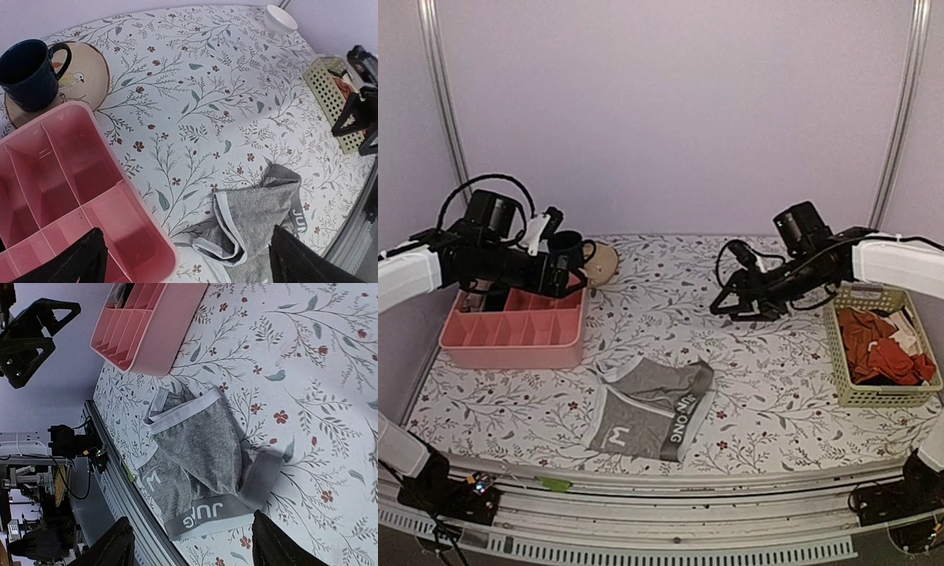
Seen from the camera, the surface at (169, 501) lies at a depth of 33 centimetres.
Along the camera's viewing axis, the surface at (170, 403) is 31 centimetres out.
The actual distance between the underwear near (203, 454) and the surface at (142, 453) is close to 18 centimetres.
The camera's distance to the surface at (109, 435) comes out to 52 centimetres.
